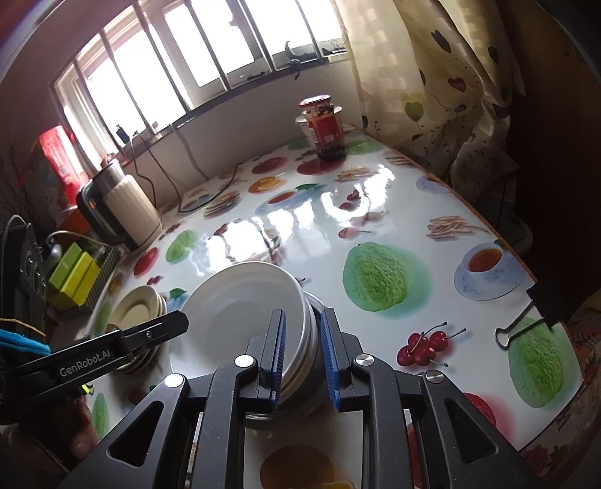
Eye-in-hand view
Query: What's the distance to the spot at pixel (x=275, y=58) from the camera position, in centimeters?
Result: 50.7 centimeters
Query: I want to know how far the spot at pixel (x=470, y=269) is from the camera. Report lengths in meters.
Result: 0.193 meters
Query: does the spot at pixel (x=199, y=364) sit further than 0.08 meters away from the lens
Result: yes
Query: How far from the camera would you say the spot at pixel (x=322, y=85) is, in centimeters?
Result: 53.6 centimeters
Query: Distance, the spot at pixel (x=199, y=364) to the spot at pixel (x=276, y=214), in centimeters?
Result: 28.1 centimeters
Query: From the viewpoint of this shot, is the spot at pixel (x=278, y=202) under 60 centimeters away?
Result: yes
